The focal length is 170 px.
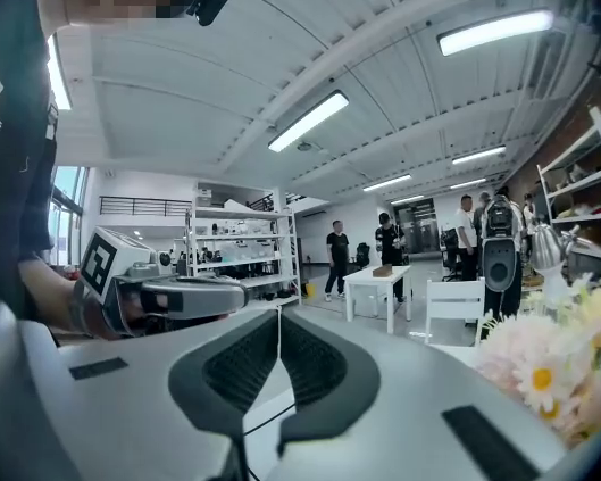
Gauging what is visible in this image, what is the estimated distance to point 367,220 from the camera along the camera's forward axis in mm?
5054

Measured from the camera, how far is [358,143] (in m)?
2.799

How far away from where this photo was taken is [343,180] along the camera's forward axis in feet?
14.191

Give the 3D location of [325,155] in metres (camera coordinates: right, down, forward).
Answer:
(0.514, -1.658, 3.124)

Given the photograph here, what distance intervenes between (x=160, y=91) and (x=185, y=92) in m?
0.278

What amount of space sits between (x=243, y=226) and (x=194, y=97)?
2111mm

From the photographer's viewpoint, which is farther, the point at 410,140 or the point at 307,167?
the point at 307,167

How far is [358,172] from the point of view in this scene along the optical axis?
3.949 m

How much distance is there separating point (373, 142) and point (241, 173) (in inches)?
107.90

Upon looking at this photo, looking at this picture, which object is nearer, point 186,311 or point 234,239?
point 186,311

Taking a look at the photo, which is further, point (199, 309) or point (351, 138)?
point (351, 138)

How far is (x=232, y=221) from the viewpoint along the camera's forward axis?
10.502 ft

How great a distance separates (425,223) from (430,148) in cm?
297.6

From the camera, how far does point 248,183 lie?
12.258ft

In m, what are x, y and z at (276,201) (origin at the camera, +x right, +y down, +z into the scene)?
(-0.556, -0.912, 3.935)

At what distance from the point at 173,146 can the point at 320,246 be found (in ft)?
15.252

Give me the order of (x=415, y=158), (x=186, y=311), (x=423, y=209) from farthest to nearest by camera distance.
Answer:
(x=423, y=209), (x=415, y=158), (x=186, y=311)

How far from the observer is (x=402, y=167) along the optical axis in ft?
12.713

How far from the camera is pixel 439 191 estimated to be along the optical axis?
474.0 centimetres

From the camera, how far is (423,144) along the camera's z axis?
2809 mm

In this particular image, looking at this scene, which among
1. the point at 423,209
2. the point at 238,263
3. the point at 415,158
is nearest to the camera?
the point at 238,263

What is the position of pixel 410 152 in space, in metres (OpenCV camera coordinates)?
(2.407, -1.820, 3.126)

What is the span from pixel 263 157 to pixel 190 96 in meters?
1.715
